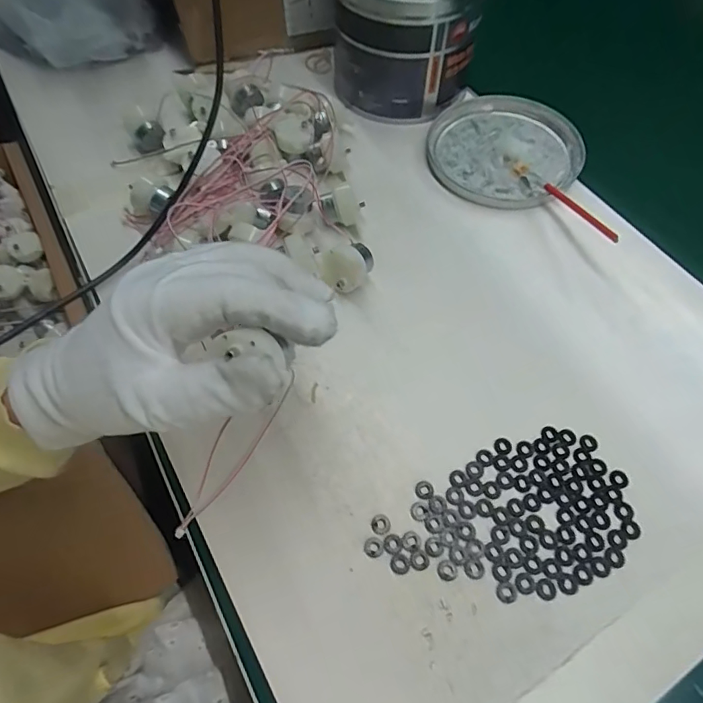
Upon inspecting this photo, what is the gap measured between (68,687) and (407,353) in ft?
0.872

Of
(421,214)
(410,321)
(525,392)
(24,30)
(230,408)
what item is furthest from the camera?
(24,30)

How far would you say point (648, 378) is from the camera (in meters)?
0.319

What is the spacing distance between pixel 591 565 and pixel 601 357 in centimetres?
13.3

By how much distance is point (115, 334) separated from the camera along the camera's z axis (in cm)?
20.0

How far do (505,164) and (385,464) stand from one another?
0.942 feet

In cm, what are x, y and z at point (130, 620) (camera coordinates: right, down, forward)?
(-16.8, 20.5, 37.3)

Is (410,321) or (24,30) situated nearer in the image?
(410,321)

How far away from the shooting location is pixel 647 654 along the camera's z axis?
0.247 m

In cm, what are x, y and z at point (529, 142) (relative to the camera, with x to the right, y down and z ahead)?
(15.8, -18.6, 43.7)

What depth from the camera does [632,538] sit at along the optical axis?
273mm

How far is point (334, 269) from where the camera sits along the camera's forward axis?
1.137 feet

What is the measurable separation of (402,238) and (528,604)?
263 millimetres

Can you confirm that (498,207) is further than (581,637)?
Yes

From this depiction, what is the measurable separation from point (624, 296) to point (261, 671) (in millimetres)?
328

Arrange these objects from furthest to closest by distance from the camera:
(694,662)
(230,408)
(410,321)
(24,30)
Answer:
(24,30) → (410,321) → (694,662) → (230,408)

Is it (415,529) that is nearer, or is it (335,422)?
(415,529)

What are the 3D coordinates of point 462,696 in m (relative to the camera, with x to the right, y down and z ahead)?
(0.054, 0.167, 0.237)

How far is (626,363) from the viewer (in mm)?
325

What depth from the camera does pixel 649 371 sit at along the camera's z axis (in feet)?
1.052

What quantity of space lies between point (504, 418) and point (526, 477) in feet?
0.126

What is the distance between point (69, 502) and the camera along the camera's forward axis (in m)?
0.395

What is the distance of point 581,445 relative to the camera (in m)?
0.300
